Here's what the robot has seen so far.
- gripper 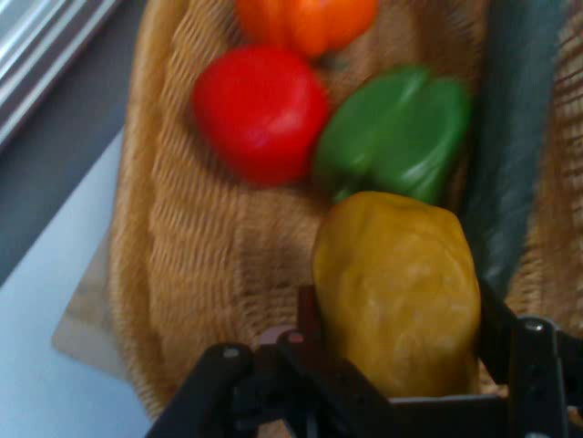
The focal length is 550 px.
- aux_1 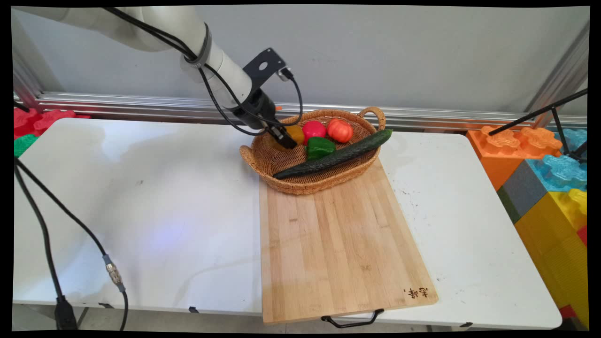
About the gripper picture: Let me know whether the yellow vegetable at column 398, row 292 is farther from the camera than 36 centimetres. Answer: No
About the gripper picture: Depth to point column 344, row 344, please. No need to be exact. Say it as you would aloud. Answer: Fifteen centimetres
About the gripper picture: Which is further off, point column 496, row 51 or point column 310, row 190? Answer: Point column 310, row 190
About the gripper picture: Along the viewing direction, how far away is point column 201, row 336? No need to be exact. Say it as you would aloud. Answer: Thirty centimetres
